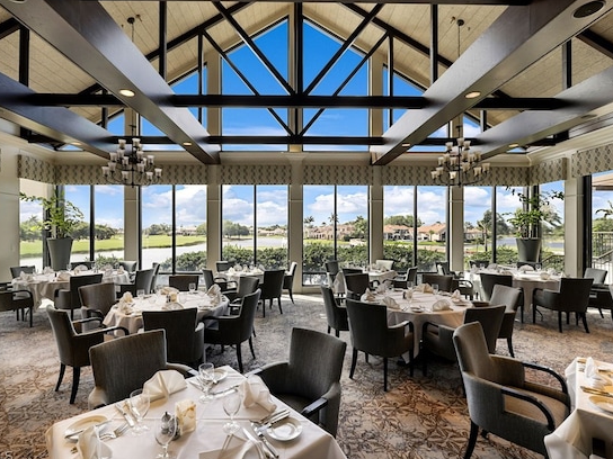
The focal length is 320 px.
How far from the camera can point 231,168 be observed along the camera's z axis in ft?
27.0

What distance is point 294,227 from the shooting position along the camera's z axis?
336 inches

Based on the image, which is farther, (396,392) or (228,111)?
(228,111)

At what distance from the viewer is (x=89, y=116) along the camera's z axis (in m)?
7.66

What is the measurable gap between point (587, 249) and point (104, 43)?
9627 mm

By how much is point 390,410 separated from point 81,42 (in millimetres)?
4275

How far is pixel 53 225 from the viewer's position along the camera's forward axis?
23.5ft

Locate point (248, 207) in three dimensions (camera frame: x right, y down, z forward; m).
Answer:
(-1.60, -0.60, 8.62)

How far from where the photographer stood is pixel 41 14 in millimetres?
2237

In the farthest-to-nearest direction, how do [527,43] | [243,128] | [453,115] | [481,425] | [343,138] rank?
[243,128]
[343,138]
[453,115]
[527,43]
[481,425]

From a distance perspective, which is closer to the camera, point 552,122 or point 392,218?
point 552,122

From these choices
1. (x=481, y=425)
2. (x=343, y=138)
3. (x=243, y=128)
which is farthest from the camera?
(x=243, y=128)

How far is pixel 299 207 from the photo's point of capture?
28.1ft

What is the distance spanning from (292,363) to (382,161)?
638cm

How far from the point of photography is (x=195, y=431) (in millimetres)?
1490

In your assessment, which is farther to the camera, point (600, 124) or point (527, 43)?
point (600, 124)

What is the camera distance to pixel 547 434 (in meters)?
1.94

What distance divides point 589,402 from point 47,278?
748cm

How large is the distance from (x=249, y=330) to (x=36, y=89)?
21.0 ft

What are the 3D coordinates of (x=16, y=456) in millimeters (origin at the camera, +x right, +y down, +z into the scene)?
(-2237, 1747, 2371)

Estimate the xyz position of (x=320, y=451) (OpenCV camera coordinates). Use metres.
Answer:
(0.06, 0.99, 1.43)

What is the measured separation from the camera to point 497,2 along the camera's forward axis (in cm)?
265

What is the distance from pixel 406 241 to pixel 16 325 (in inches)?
343
